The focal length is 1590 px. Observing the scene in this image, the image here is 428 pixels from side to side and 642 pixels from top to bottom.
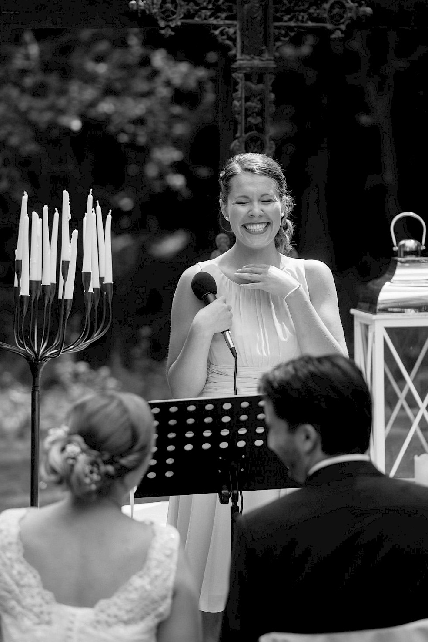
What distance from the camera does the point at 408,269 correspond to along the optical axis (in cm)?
740

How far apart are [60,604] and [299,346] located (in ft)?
8.82

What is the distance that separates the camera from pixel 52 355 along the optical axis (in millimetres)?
5325

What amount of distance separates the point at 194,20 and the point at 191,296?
2548 mm

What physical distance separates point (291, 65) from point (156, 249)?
1.20m

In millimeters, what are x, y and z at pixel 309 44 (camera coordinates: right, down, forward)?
(500, -1455, 8351)

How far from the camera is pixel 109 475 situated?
312 cm

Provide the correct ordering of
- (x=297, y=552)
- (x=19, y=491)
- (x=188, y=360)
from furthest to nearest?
(x=19, y=491)
(x=188, y=360)
(x=297, y=552)

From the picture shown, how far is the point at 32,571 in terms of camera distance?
3133mm

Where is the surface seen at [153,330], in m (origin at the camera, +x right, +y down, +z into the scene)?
(-0.33, 0.05, 8.59)

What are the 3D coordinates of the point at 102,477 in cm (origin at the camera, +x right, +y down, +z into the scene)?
(-22, 31, 311)

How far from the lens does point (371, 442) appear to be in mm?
7340

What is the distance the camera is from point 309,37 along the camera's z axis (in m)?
8.34

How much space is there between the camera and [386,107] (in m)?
8.50

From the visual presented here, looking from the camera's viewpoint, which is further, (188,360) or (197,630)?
(188,360)

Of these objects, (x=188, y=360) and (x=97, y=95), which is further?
(x=97, y=95)

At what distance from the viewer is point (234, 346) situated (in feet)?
17.9

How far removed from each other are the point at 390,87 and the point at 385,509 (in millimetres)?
5835

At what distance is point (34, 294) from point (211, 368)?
2.66 feet

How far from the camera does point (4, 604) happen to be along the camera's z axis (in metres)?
3.18

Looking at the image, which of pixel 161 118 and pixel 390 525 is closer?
pixel 390 525

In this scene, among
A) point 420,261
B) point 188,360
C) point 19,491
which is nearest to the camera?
point 188,360

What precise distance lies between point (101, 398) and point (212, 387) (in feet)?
8.30
